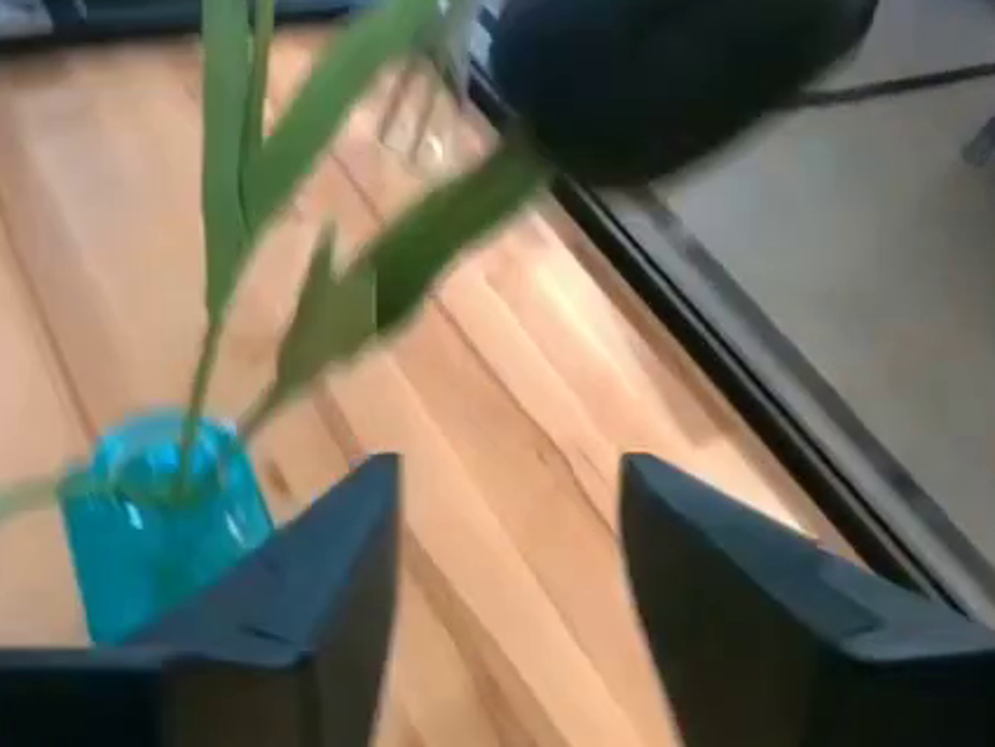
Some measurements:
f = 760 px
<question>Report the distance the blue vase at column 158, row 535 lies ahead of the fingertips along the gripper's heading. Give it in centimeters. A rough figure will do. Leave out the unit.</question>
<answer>12</answer>
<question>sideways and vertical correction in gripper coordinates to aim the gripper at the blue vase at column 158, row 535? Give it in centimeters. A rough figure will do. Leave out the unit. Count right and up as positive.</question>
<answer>-11, -8</answer>
